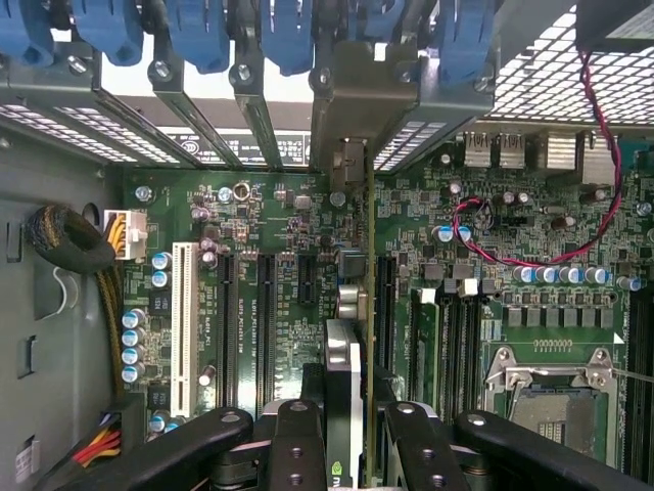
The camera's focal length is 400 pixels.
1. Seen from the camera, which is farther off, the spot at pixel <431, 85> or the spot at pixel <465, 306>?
spot at pixel <465, 306>
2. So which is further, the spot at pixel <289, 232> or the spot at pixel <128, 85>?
spot at pixel <289, 232>
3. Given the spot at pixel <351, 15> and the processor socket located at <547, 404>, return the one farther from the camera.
processor socket located at <547, 404>
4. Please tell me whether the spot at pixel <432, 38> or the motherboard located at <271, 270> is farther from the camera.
motherboard located at <271, 270>
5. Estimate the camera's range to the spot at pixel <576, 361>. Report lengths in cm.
22.0
